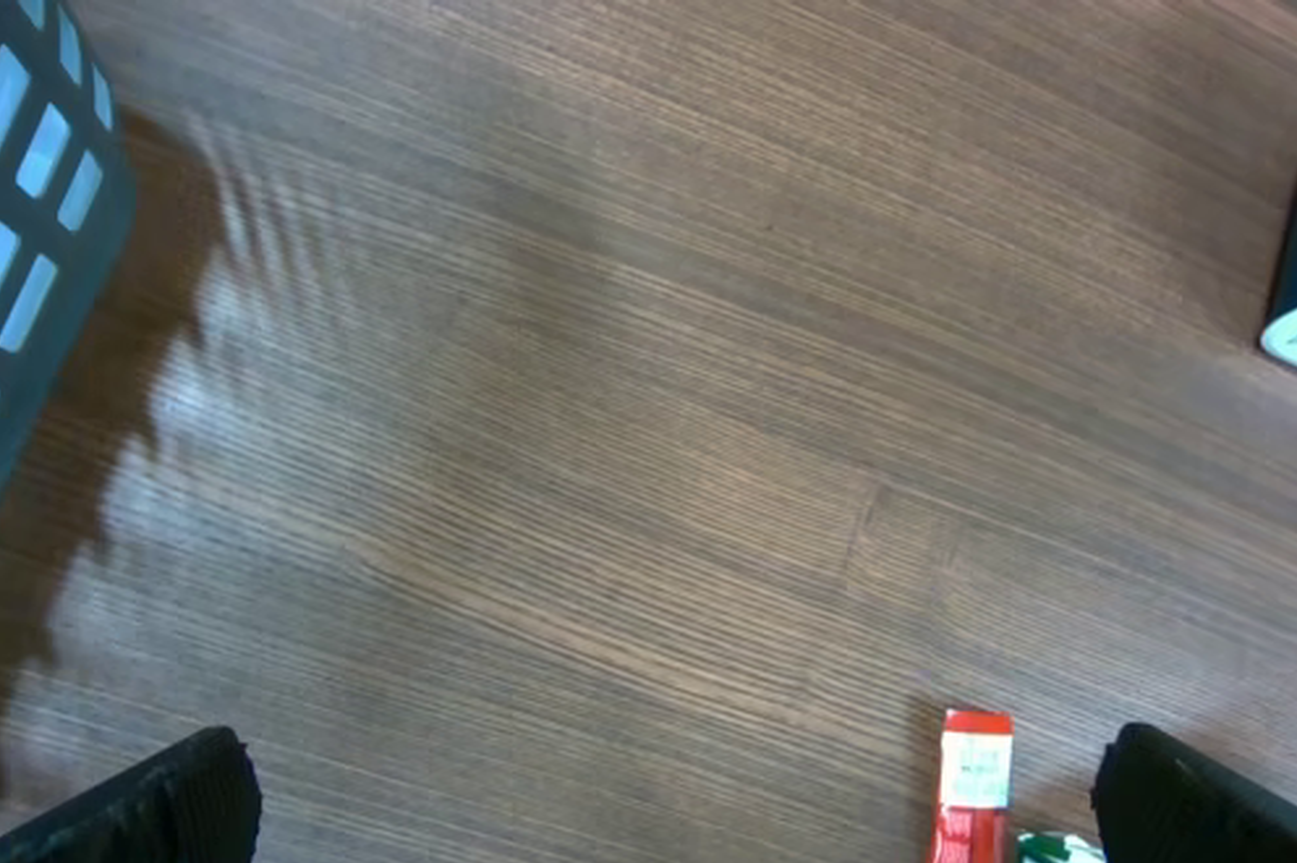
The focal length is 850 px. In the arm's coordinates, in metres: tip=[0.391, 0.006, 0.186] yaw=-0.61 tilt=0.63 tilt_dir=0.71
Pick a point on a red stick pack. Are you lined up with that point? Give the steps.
Red stick pack: pixel (974, 788)
Going straight down, the gripper lands at: (571, 657)
Error right in the picture ≈ 0.145 m
Error up in the picture ≈ -0.046 m
Picture right, in the arm's axes = (cos(yaw), sin(yaw)) = (cos(-0.61), sin(-0.61)) = (0.820, -0.573)
Picture up, in the arm's axes = (-sin(yaw), cos(yaw)) = (0.573, 0.820)
Move = error right × picture right + error up × picture up = 0.145 × (0.820, -0.573) + (-0.046) × (0.573, 0.820) = (0.093, -0.121) m
Target = tip + move = (0.391, 0.006) + (0.093, -0.121) = (0.484, -0.115) m
Length of the move = √(0.093² + (-0.121)²) = 0.153 m
Lined up (within 0.02 m)? 0.153 ≥ 0.02, so no
